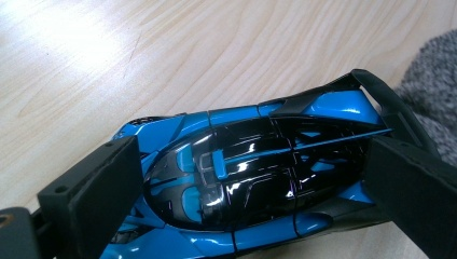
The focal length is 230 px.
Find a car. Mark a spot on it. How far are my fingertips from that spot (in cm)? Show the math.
Where the fingertips would meet: pixel (248, 145), depth ≈ 11.4 cm
Car: pixel (252, 167), depth ≈ 8.8 cm
Ahead = object depth − fingertip depth = 8.8 − 11.4 = -2.6 cm
Right of the fingertips ≈ 0.0 cm
Down from the fingertips ≈ 0.7 cm
Distance = √(ahead² + right² + down²) = √((-2.6)² + 0.0² + 0.7²) = 2.7 cm
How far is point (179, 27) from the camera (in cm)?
17.6
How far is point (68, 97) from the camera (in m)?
0.144
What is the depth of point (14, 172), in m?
0.121
